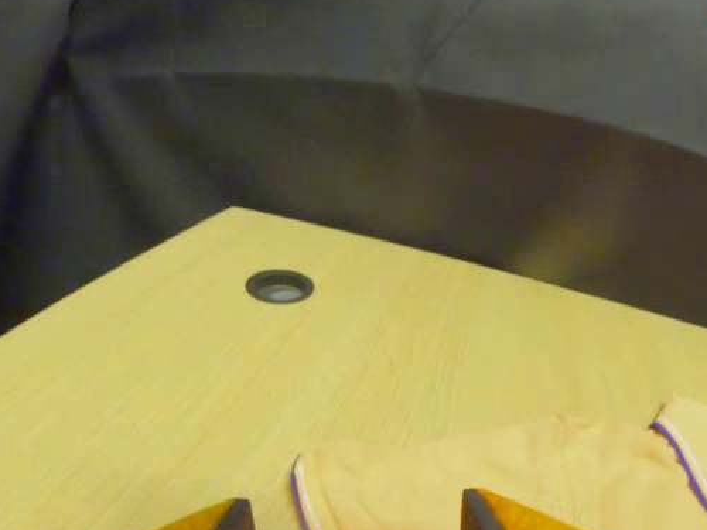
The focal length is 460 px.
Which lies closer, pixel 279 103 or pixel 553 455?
pixel 553 455

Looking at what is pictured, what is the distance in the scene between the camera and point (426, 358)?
0.30 metres

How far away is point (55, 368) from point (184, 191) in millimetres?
434

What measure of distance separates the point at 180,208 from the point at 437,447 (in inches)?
21.72

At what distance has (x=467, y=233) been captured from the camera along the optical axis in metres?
0.49

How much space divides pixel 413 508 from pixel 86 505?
155 millimetres

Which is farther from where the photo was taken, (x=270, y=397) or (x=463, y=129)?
(x=463, y=129)

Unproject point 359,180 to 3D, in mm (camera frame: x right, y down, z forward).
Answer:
(7, -113, 521)

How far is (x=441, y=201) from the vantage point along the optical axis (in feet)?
1.61

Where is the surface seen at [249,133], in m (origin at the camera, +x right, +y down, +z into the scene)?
(-0.133, -0.194, 0.551)

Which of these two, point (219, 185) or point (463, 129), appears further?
point (219, 185)

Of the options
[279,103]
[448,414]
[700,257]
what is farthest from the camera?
[279,103]

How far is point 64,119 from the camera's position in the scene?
2.165 feet

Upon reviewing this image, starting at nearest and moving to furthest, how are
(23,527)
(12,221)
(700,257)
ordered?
(23,527), (700,257), (12,221)

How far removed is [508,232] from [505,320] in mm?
156

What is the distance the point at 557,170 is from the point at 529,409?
0.962 ft

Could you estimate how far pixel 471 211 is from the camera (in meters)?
0.48

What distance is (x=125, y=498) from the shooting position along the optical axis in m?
0.16

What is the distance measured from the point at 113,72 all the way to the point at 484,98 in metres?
0.56

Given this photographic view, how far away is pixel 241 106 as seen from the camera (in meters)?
0.54

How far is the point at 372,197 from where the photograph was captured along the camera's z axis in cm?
52.2

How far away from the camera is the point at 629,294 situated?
1.418ft

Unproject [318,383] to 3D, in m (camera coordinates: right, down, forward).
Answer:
(-0.021, 0.081, 0.262)
